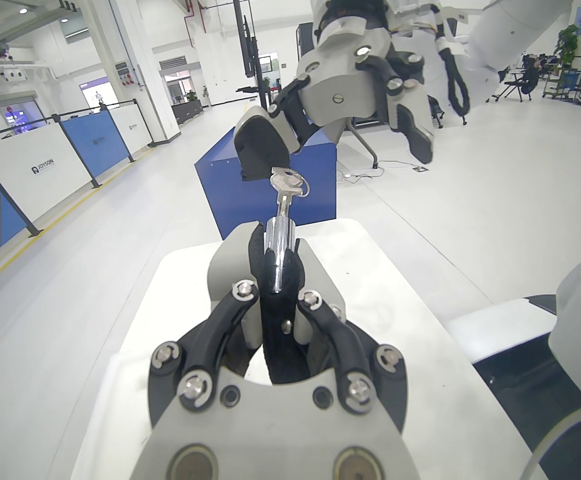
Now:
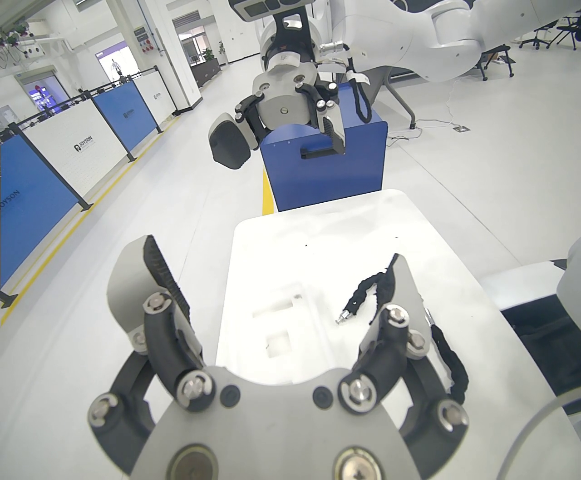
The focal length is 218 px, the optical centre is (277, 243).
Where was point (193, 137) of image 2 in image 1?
[165, 168]
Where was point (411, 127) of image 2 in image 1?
[374, 167]
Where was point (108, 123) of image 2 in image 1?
[75, 148]
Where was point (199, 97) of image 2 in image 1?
[177, 131]
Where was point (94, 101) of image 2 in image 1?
[62, 125]
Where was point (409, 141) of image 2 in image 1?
[372, 179]
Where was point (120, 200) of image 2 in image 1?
[73, 226]
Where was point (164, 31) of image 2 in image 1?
[146, 68]
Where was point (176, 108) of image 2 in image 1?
[152, 140]
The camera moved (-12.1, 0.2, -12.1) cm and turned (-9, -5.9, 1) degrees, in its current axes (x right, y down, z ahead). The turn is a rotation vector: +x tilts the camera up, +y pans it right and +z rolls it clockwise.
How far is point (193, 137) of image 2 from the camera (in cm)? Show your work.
In image 1: (165, 168)
Lens distortion: small
Without the rotation = (165, 168) rotated by (9, 5.9, -1) degrees = (184, 134)
Parallax in x = 184 - 193 = -9 px, too small to triangulate
Depth ≈ 377.7 cm
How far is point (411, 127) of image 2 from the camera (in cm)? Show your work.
In image 1: (374, 167)
Lens distortion: small
Without the rotation = (374, 167) rotated by (9, 5.9, -1) degrees = (409, 118)
Parallax in y = 118 - 127 = -9 px, too small to triangulate
Depth ≈ 227.0 cm
